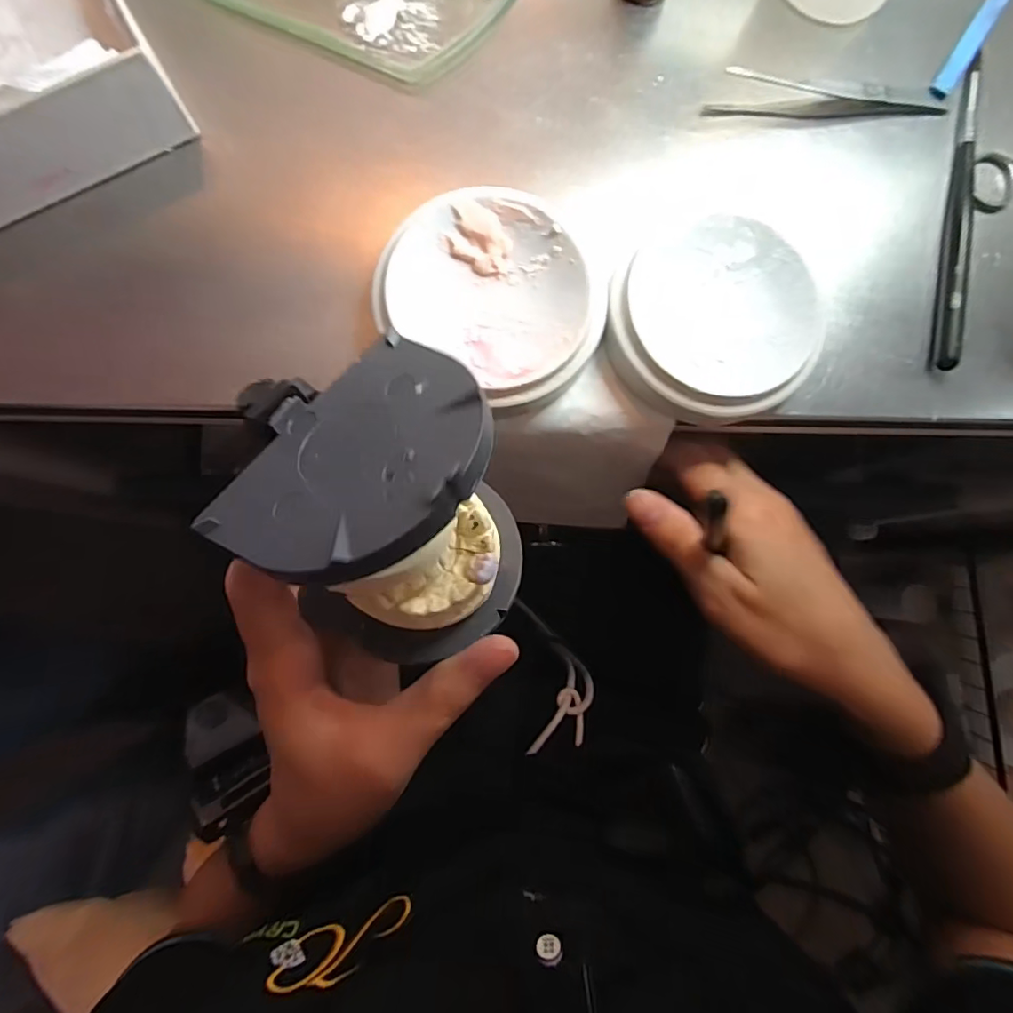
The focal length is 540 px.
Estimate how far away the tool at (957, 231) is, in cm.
25.2
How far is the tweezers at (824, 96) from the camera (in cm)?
25.6
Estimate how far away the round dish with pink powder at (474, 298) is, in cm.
22.6
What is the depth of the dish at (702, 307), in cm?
23.1
